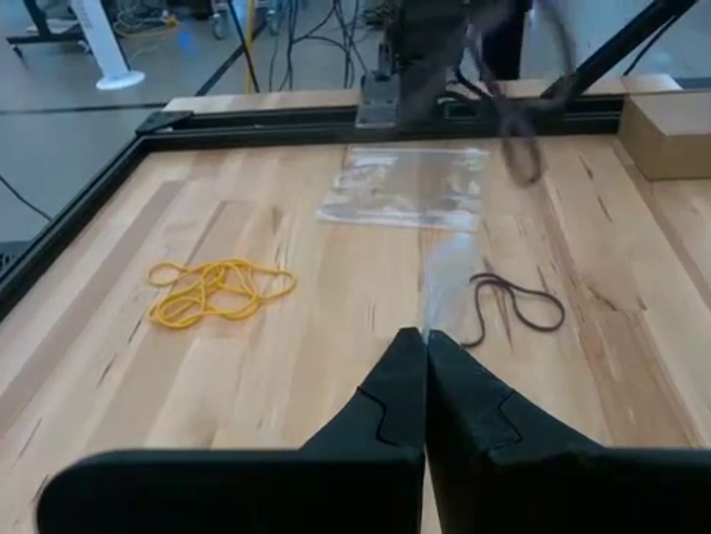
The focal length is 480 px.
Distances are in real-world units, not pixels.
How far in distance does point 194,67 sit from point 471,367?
3646 mm

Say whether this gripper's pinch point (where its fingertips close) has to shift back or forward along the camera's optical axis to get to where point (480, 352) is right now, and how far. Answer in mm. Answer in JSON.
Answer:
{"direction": "forward", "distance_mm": 235}

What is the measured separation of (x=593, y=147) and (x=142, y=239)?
0.505m

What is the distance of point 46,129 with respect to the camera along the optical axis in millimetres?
2716

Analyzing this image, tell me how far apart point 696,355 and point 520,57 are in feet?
2.262

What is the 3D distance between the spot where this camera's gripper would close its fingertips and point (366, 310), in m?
0.281

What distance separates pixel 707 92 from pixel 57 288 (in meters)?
0.694

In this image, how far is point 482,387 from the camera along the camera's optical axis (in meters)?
0.074

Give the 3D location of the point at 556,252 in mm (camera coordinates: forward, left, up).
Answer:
(415, -177, 12)

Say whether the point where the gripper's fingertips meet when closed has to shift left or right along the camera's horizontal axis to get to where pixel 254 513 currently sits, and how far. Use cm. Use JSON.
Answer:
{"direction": "left", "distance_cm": 2.3}

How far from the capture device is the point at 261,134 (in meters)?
0.621

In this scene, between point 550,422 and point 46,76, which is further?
point 46,76

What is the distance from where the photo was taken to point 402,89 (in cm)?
57.8

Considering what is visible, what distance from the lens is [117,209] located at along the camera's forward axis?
549 mm

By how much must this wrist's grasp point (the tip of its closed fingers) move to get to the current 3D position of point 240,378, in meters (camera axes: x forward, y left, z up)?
(0.243, 0.098, -0.061)

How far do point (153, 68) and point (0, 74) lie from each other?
1.170 metres

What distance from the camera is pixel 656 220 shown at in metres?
0.432

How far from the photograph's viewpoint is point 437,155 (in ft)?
1.858

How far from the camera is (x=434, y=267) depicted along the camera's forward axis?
1.370 ft

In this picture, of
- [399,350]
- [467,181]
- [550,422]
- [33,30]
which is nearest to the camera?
[550,422]

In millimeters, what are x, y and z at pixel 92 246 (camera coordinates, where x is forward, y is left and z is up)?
(500, 267, 20)

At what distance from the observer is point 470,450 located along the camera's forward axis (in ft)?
0.212

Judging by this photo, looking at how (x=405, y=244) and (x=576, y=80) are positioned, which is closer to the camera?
(x=405, y=244)

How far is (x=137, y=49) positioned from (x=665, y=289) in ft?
13.792

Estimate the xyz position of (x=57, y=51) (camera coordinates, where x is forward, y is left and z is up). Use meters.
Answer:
(3.890, 2.347, 1.700)

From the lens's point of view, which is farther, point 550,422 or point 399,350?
point 399,350

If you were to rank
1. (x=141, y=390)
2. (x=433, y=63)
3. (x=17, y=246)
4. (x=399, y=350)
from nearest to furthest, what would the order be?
1. (x=399, y=350)
2. (x=141, y=390)
3. (x=433, y=63)
4. (x=17, y=246)
